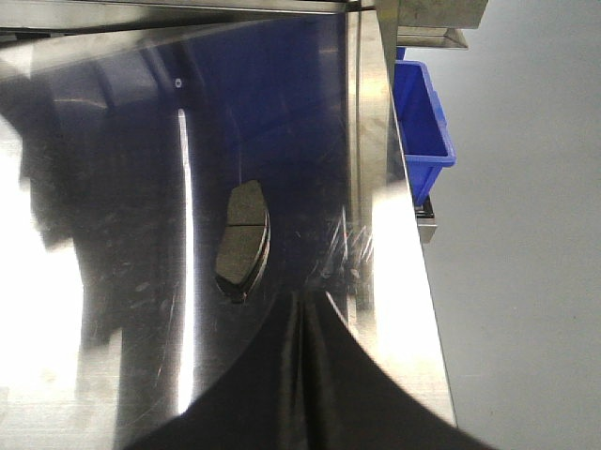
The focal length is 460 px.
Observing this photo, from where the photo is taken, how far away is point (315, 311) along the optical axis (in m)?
0.106

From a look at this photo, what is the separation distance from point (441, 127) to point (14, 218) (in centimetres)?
90.7

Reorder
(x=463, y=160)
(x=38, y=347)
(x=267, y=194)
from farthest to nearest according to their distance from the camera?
(x=463, y=160) → (x=267, y=194) → (x=38, y=347)

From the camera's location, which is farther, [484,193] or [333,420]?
[484,193]

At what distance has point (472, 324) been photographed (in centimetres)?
101.9

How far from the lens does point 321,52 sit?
0.531 metres

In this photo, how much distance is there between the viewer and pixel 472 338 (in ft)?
3.313

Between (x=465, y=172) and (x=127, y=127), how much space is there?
0.967m

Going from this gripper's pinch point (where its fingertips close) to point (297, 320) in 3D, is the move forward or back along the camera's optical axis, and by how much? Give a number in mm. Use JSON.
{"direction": "back", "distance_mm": 20}

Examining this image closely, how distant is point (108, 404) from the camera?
298 millimetres

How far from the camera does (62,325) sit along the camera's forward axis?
0.335 meters

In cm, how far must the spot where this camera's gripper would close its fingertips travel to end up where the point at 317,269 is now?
23.2

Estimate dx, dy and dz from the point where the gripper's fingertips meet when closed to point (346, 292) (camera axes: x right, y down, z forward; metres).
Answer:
(0.034, 0.030, 0.218)

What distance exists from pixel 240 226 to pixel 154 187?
0.341 feet

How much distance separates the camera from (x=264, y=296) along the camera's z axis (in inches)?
13.41

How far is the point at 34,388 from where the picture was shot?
0.307 m

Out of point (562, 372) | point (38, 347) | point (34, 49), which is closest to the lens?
point (38, 347)

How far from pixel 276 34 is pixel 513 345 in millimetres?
798

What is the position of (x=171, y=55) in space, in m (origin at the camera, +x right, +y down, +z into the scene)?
(-0.151, -0.182, 0.553)

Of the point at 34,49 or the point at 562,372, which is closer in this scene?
the point at 34,49

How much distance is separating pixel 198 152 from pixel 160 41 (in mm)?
215

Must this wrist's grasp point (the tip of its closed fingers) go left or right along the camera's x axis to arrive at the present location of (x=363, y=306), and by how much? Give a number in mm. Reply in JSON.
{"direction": "right", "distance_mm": 46}

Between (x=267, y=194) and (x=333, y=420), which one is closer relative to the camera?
(x=333, y=420)

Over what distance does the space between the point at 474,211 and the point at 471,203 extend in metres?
0.023

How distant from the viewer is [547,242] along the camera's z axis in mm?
1082

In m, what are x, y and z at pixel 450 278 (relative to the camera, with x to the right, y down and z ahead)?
(0.352, 0.163, 1.090)

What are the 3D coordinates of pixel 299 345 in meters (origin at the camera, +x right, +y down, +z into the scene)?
(0.000, 0.029, 0.100)
